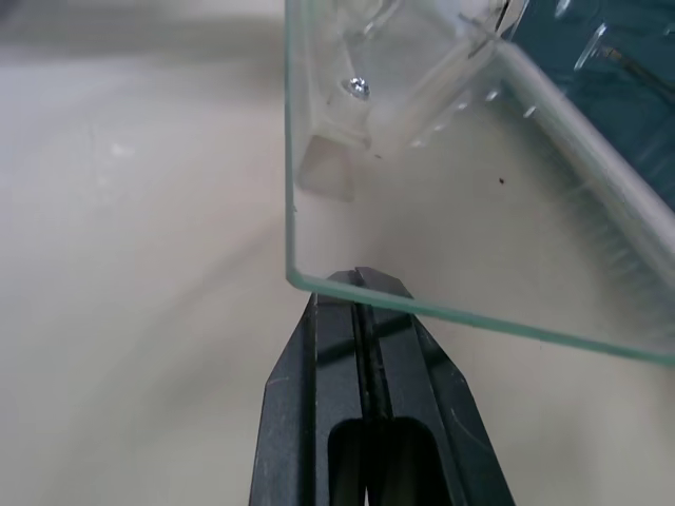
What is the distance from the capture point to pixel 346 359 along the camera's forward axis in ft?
0.217

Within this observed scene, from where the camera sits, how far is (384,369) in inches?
2.55

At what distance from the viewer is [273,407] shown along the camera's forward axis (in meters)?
0.061

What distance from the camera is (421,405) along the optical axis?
0.061 meters

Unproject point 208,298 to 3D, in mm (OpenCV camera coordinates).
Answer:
(-46, 17, 155)

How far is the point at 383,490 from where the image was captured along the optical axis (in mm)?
64

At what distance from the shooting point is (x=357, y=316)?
2.93 inches

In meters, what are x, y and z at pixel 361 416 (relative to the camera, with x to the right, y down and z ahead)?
(0.004, 0.023, 0.059)

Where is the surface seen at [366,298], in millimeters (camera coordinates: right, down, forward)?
(6, 8, 74)

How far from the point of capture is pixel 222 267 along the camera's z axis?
0.536ft

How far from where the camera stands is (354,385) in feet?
0.205

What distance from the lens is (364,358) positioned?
6.9cm
